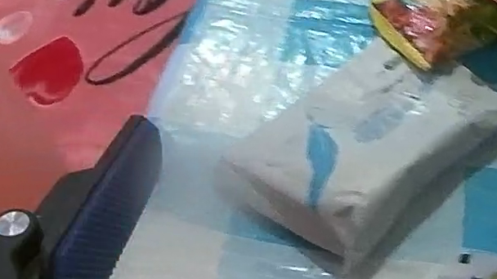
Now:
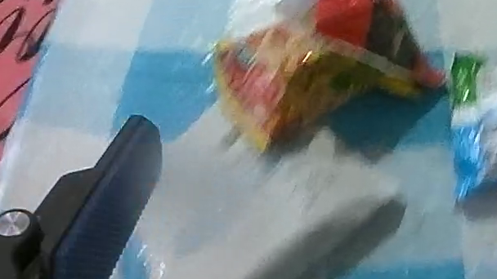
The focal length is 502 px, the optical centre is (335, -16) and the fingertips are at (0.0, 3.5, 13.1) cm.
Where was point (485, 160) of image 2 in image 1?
out of view
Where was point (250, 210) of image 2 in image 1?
[413, 112]
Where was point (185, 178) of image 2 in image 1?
[360, 86]
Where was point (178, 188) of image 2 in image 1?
[354, 93]
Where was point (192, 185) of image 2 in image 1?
[366, 92]
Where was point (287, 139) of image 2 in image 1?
[439, 66]
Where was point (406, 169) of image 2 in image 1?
out of view
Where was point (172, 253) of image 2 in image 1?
[353, 138]
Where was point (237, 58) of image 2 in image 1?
[400, 3]
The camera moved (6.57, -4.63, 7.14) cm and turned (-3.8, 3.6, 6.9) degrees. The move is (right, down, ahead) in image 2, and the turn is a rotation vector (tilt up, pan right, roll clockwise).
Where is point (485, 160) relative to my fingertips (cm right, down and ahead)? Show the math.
Same point in image 1: out of view, so can't triangulate
Depth by eye ≈ 19.4 cm
Right of the camera ≈ 6.3 cm
Down from the camera ≈ 7.3 cm
From the fingertips = (right, down, depth) - fingertips = (6.3, 7.3, 19.4) - (0.0, 3.5, 13.1) = (6.3, 3.8, 6.3) cm
If I closed now, would that point be between the fingertips? no
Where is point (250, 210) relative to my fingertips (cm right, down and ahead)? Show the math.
Same point in image 1: (413, 112)
Lens distortion: too large to triangulate
Depth by eye ≈ 18.3 cm
Right of the camera ≈ -3.4 cm
Down from the camera ≈ 9.0 cm
From the fingertips = (right, down, depth) - fingertips = (-3.4, 9.0, 18.3) - (0.0, 3.5, 13.1) = (-3.4, 5.5, 5.2) cm
If I closed now, would that point be between the fingertips? no
